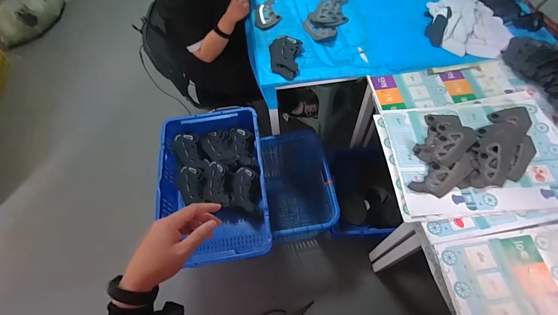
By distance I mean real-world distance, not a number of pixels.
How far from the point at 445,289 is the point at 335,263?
33.30 inches

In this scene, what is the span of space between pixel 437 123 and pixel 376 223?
646mm

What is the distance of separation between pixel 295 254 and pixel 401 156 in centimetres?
91.1

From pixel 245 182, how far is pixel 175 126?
445 mm

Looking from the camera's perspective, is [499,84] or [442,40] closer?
[499,84]

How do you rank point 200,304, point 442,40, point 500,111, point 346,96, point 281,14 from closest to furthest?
point 500,111
point 442,40
point 281,14
point 200,304
point 346,96

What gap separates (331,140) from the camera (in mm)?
1915

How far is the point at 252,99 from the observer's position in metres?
1.640

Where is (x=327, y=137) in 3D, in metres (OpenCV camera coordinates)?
(0.314, -0.131, 1.868)

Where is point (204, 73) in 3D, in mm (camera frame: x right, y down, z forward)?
(-391, -440, 1510)

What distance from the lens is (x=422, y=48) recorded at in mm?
1218

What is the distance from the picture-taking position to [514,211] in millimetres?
849

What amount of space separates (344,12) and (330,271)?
1317mm

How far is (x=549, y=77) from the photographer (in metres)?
1.022

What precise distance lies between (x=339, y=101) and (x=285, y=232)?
99.3cm

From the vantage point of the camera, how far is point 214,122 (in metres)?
1.383

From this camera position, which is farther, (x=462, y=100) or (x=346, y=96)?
(x=346, y=96)

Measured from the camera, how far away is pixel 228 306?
5.186ft

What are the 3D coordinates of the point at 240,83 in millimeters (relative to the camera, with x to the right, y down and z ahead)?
(-211, -410, 1592)

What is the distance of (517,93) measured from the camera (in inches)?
42.04

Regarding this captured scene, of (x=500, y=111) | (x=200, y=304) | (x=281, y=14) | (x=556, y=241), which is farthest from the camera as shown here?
(x=200, y=304)

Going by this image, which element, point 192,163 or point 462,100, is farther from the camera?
point 192,163

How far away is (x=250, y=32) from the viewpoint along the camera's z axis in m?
1.392
